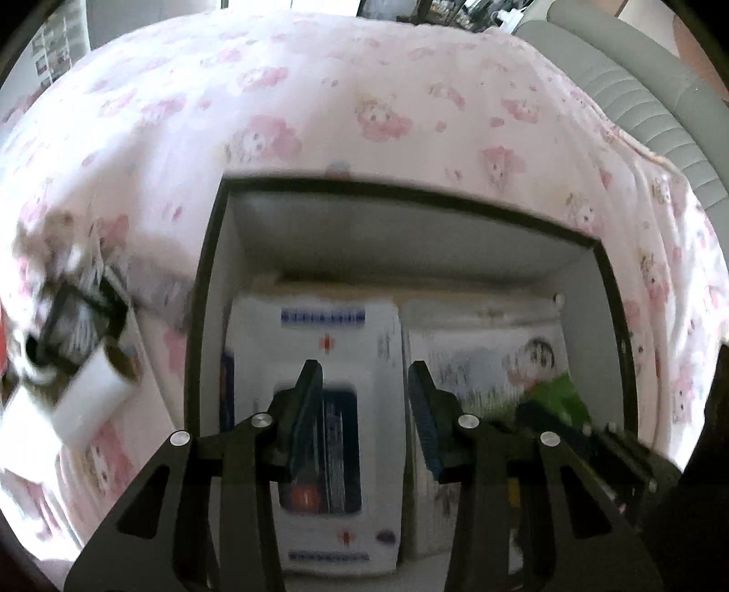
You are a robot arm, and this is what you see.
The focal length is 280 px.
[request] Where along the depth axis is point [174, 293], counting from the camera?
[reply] about 18.0 centimeters
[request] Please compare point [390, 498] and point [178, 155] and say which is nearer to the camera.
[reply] point [390, 498]
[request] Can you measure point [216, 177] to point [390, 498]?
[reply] about 28.6 centimeters
